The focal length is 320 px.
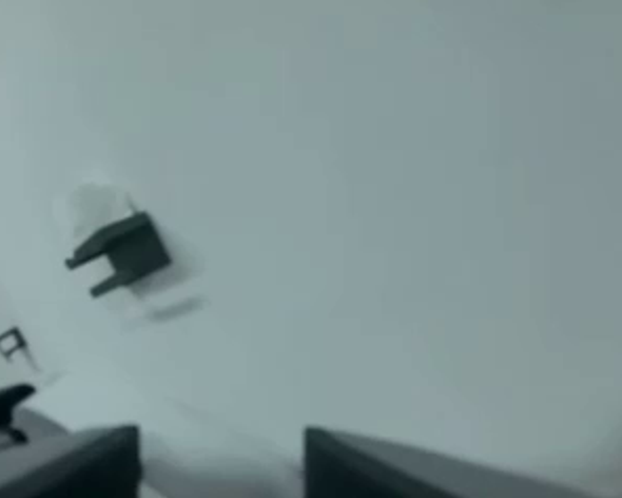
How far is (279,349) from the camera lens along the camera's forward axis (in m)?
0.46

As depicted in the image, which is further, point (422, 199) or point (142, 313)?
point (142, 313)

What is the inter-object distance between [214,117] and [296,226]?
0.567 ft

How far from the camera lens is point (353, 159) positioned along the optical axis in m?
0.34

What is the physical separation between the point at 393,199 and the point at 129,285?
495 millimetres

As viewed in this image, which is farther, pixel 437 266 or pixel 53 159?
pixel 53 159

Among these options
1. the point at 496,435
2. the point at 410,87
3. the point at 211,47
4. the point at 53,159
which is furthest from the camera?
the point at 53,159

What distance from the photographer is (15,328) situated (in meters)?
0.96

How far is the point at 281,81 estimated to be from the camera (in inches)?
13.15

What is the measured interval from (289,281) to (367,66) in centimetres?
26.4

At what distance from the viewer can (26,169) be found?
0.56 meters

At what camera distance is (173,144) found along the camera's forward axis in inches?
15.97

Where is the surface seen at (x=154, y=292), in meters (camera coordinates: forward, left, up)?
(0.523, 0.280, -0.078)

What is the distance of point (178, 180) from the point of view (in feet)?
1.39

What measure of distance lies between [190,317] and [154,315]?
0.318 feet

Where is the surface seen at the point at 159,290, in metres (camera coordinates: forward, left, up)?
(0.517, 0.268, -0.073)

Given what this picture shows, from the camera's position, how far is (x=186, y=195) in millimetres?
427

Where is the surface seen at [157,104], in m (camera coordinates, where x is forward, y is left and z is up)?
(0.391, 0.205, 0.209)

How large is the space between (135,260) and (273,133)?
330 millimetres

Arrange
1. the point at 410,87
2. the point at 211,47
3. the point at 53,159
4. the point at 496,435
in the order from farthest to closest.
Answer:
the point at 53,159 → the point at 496,435 → the point at 211,47 → the point at 410,87

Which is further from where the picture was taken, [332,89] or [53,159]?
[53,159]

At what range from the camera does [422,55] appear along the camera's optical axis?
28.6cm

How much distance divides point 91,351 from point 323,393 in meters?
0.68
